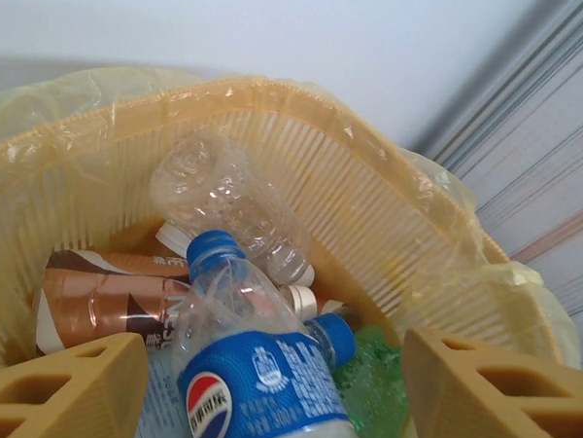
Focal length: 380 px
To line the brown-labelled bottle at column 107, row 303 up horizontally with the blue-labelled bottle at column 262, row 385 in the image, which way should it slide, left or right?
right
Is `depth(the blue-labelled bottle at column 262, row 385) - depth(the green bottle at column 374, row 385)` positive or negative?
negative
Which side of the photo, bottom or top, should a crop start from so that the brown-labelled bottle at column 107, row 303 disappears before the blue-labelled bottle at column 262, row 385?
top
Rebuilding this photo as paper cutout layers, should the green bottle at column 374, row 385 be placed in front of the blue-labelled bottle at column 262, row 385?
no
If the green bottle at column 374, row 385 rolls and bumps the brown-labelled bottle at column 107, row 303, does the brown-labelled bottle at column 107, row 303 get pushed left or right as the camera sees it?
left
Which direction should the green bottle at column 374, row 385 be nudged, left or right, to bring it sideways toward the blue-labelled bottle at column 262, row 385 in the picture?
left
